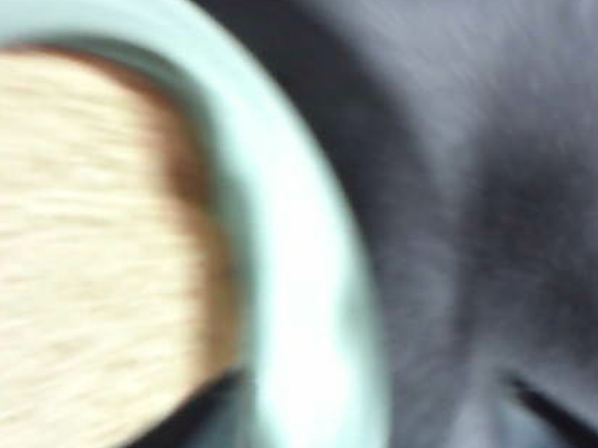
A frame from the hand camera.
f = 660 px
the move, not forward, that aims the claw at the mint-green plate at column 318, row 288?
0.5 inches to the left, 0.2 inches up
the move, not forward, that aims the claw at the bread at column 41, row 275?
3.4 inches to the left, 0.2 inches up
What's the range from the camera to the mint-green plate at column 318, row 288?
6.4 inches
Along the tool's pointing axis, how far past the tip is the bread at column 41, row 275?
1.8 inches
